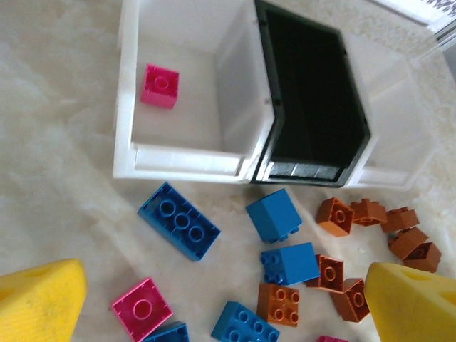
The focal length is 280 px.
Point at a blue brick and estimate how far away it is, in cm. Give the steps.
Position in the image: (167, 210)
Opposite edges: (151, 197), (208, 248)
Size in the image = sqrt((208 - 151)**2 + (248 - 197)**2) = 76 px
True size ~ 6.3 cm
Depth = focal length * true size / size in the image = 280 * 6.3 / 76 = 23.2 cm
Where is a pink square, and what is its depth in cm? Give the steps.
Position in the image: (141, 309)
Opposite edges: (129, 290), (155, 328)
Size in the image = sqrt((155 - 129)**2 + (328 - 290)**2) = 46 px
True size ~ 3.1 cm
Depth = focal length * true size / size in the image = 280 * 3.1 / 46 = 18.9 cm
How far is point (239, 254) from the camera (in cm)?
26.5
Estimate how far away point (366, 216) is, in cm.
31.4
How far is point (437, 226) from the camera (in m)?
0.416
